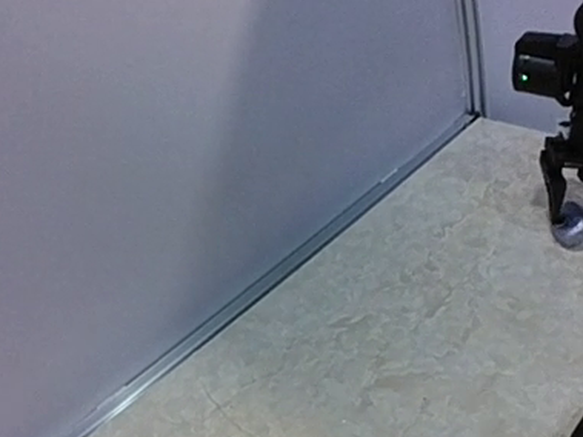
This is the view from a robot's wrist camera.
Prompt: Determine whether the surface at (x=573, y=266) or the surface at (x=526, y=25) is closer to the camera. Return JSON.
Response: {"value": "surface at (x=573, y=266)"}

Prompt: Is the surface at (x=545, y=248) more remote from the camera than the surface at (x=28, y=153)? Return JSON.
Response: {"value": true}

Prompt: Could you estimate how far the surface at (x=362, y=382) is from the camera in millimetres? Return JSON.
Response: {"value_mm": 504}

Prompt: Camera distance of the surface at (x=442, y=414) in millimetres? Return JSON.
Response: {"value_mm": 452}

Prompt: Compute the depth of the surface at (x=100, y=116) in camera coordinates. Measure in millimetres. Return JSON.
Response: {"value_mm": 475}

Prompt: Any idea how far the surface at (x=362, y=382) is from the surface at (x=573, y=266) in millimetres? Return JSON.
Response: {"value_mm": 288}

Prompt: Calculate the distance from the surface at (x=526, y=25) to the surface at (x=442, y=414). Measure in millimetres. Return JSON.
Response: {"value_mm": 672}

